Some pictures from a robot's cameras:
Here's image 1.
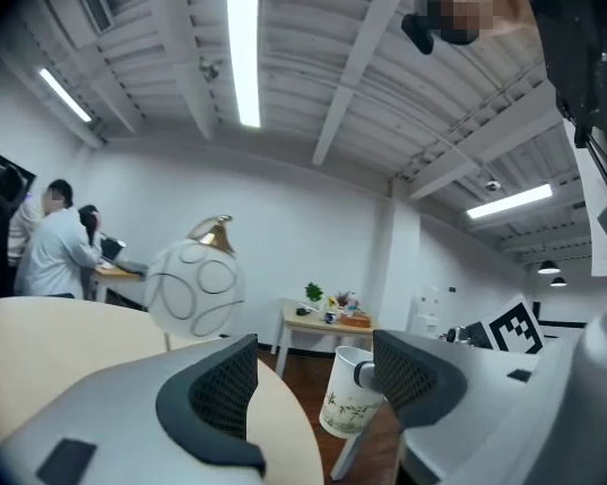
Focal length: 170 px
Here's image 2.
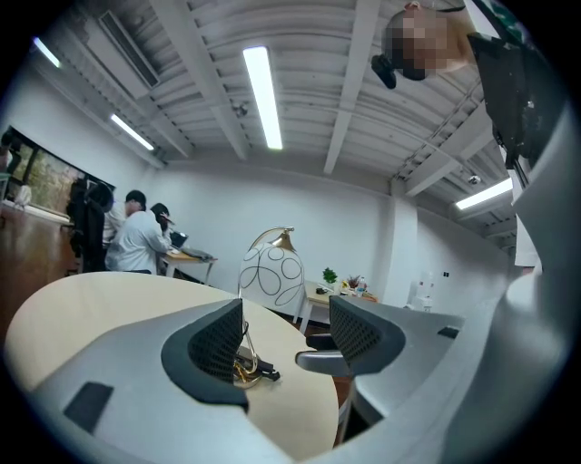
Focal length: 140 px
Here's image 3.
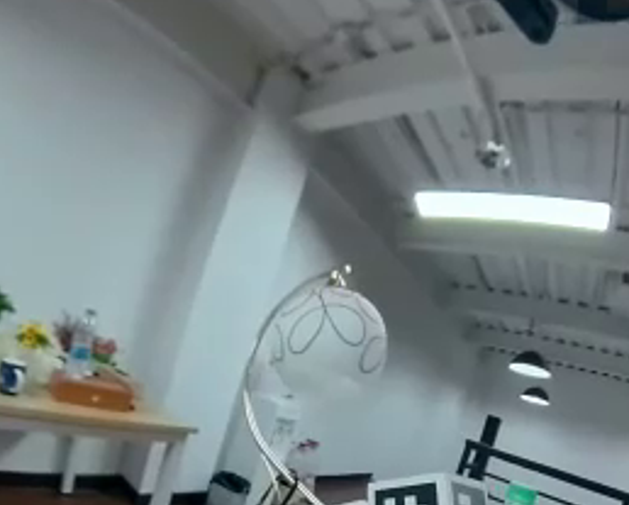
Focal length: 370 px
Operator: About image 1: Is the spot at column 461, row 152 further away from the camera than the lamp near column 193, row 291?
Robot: Yes.
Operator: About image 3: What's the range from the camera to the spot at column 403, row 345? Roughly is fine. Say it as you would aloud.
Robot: Four hundred eighty-nine centimetres.
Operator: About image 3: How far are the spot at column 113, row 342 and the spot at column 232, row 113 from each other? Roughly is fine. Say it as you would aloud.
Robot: One hundred seventy-three centimetres.
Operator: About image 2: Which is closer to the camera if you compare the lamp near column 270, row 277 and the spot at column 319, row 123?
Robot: The lamp near column 270, row 277.
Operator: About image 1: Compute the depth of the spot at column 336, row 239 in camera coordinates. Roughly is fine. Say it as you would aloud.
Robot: Two hundred forty-two centimetres.
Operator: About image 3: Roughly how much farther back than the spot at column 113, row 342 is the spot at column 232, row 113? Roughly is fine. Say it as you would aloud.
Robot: One hundred five centimetres.
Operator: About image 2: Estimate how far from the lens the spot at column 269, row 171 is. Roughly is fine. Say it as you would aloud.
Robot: Two hundred fifty-nine centimetres.
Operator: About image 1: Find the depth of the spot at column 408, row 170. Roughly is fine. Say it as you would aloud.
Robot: Two hundred thirty-three centimetres.
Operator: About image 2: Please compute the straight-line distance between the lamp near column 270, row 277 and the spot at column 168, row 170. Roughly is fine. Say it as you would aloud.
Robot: Four hundred forty-nine centimetres.
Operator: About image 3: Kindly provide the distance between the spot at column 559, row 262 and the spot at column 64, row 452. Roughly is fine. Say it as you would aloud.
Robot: Four hundred twelve centimetres.
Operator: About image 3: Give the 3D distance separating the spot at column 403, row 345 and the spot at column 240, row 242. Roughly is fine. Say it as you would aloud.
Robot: Three hundred thirty-four centimetres.
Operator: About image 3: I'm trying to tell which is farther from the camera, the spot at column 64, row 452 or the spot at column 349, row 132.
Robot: The spot at column 349, row 132.
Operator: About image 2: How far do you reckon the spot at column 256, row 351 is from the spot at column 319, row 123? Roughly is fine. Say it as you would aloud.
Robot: Two hundred forty-six centimetres.
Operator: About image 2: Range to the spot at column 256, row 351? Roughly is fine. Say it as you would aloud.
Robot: Thirty-nine centimetres.
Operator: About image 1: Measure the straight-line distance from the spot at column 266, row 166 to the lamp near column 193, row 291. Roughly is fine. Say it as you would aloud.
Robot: Two hundred fifty-seven centimetres.
